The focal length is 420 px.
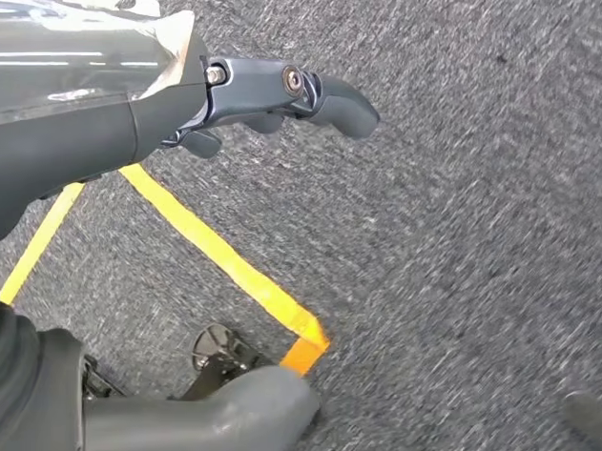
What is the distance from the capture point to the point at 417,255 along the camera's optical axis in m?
0.60

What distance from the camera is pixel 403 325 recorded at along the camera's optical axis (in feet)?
1.97

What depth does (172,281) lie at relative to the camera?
2.293 ft

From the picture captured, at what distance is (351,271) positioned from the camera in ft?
2.07

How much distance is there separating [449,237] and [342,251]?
0.498ft

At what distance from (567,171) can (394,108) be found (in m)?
0.24

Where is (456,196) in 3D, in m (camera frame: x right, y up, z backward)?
(0.215, 0.040, -0.592)

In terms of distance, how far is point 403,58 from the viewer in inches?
24.55

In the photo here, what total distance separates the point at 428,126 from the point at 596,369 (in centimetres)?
38.6

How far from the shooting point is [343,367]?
0.62m

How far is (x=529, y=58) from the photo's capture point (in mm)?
576

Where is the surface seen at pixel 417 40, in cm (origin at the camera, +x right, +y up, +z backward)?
(16.7, 26.8, -61.1)

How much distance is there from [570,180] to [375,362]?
359mm

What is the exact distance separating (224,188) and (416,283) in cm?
33.0

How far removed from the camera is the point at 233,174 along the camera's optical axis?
0.67 m

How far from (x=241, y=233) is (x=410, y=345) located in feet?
1.00

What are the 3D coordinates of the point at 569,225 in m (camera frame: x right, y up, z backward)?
(0.350, 0.000, -0.563)

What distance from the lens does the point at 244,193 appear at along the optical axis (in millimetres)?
662
